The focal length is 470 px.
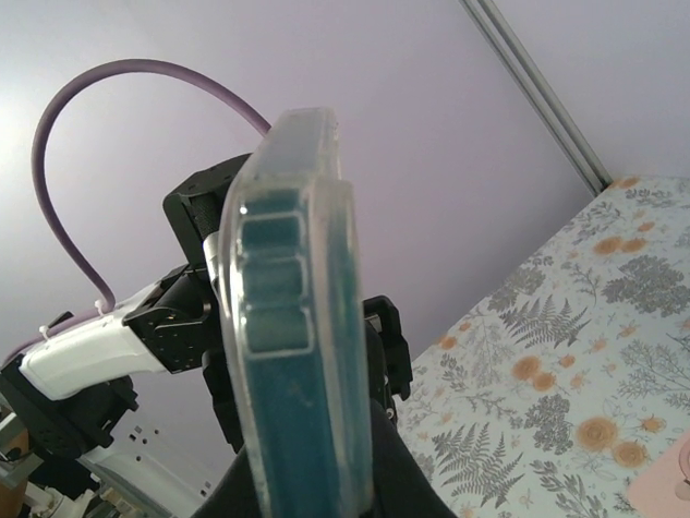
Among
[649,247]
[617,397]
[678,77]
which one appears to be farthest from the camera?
[649,247]

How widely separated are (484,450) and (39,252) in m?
0.728

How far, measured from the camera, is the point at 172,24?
0.701 m

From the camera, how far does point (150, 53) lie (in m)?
0.703

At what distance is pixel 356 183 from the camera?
0.813 m

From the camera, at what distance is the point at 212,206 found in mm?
263

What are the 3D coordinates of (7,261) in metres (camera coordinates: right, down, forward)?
(-0.548, 0.003, 0.723)

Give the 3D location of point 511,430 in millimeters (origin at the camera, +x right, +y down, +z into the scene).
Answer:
(206, 212, 588)

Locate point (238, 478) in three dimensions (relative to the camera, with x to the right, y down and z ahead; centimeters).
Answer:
(-1.4, 3.0, 6.2)

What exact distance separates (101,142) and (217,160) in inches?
7.07

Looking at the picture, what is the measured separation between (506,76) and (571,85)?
10.7cm

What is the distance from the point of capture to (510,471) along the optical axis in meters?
0.544

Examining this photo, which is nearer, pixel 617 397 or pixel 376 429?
pixel 376 429

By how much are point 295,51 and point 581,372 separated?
61.8 cm

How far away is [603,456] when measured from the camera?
487 mm

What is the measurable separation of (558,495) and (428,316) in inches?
17.14

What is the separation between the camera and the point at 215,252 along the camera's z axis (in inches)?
11.21

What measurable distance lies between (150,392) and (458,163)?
687 mm

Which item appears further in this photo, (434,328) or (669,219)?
(434,328)

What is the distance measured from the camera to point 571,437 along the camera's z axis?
1.722 ft

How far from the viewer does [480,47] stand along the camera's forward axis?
80.7 centimetres

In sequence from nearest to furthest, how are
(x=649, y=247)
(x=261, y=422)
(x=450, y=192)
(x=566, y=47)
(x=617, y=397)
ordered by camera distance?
(x=261, y=422), (x=617, y=397), (x=649, y=247), (x=566, y=47), (x=450, y=192)

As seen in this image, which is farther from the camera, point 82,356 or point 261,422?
point 82,356
